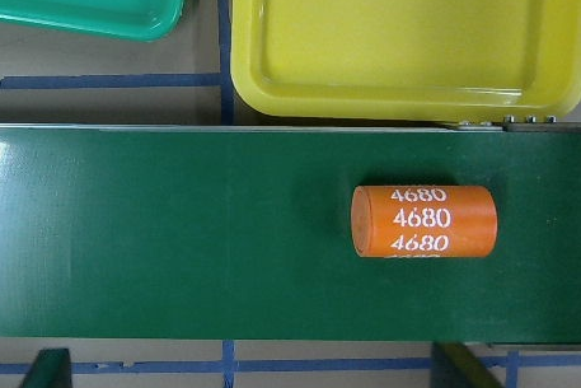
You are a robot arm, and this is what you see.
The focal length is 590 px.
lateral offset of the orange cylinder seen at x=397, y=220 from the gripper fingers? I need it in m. Right 0.110 m
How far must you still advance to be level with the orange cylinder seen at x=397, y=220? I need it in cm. 21.3 cm
